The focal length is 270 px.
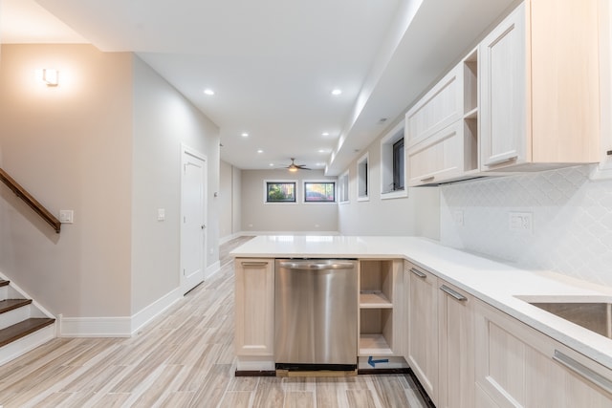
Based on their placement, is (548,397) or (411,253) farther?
(411,253)

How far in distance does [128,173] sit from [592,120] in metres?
3.31

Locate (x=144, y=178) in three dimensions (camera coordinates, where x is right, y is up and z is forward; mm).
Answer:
(-1694, 271, 2822)

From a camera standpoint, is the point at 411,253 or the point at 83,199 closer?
the point at 411,253

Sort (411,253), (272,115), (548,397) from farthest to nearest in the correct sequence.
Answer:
(272,115) > (411,253) > (548,397)

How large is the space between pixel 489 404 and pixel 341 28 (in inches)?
103

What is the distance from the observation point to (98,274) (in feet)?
8.52

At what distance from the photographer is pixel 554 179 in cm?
135

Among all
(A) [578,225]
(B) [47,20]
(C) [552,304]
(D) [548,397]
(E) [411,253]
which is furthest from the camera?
(B) [47,20]

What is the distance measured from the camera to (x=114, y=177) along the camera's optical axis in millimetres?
2609

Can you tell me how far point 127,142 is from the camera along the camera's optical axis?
2.63 meters

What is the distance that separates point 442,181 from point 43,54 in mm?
3831

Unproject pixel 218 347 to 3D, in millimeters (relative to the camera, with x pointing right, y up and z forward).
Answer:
(-784, -1285, 2404)

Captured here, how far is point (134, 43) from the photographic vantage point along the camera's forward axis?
2.50m

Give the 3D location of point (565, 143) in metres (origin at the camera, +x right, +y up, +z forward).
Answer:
(1.10, 0.26, 1.14)

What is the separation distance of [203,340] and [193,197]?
2152 mm

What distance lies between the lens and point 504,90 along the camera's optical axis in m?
1.26

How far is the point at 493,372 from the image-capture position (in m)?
1.02

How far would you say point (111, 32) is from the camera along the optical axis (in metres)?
2.34

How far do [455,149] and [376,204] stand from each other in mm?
3273

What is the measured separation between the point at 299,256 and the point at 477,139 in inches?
51.9

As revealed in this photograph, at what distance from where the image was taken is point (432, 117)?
6.26 ft

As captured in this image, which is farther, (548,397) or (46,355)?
(46,355)
